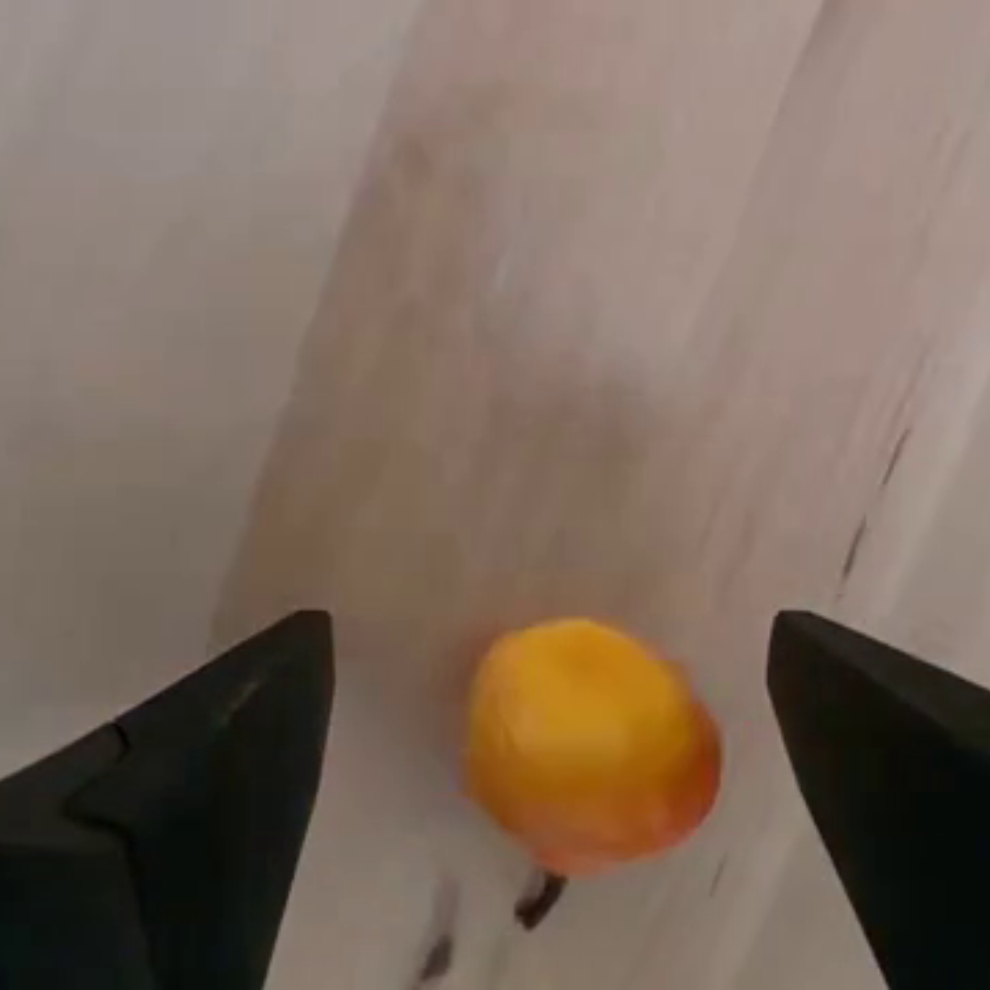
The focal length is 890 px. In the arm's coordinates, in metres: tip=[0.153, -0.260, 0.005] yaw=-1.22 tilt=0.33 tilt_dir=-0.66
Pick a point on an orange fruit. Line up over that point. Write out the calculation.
Orange fruit: pixel (592, 743)
Where the gripper would land: (559, 658)
Gap right in the image ~ -0.001 m
Gap up in the image ~ -0.006 m
Image right, in the arm's axes = (cos(yaw), sin(yaw)) = (cos(-1.22), sin(-1.22)) = (0.344, -0.939)
Image up, in the arm's axes = (-sin(yaw), cos(yaw)) = (0.939, 0.344)
Move = gap right * image right + gap up * image up = -0.001 * (0.344, -0.939) + (-0.006) * (0.939, 0.344) = (-0.006, -0.001) m
Goal = tip + move = (0.153, -0.260) + (-0.006, -0.001) = (0.147, -0.261) m
Distance to move = sqrt((-0.006)**2 + (-0.001)**2) = 0.006 m
Lined up before the move (within 0.02 m)? 0.006 < 0.02, so yes
